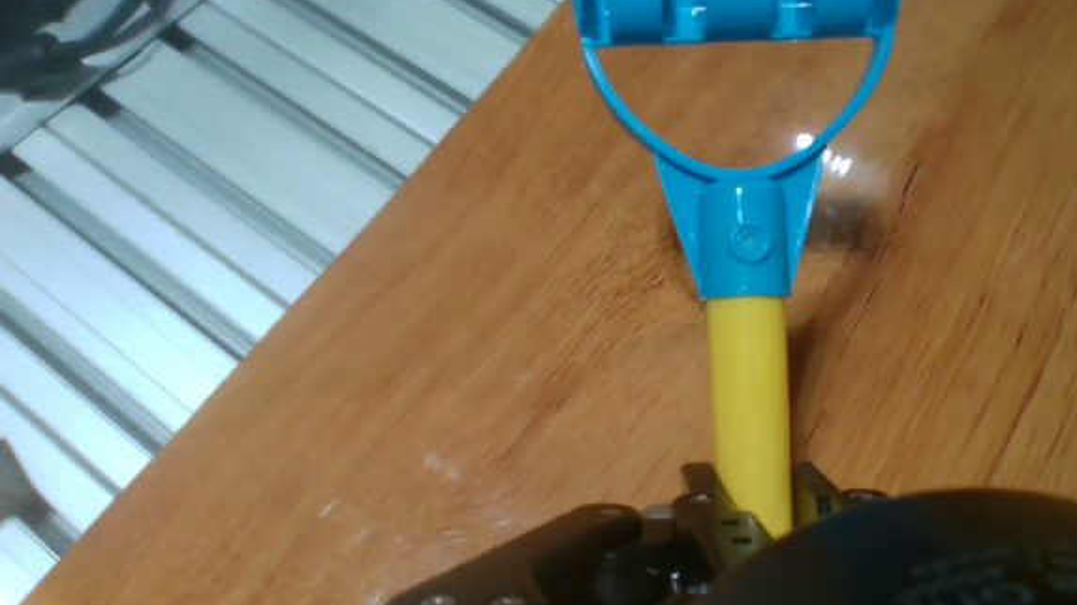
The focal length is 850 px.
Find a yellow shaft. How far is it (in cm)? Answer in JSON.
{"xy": [749, 369], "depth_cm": 17.0}
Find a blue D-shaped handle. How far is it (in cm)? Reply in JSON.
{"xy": [728, 224], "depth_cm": 17.2}
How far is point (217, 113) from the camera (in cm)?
37.2
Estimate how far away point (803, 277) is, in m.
0.33
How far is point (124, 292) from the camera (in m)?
0.34
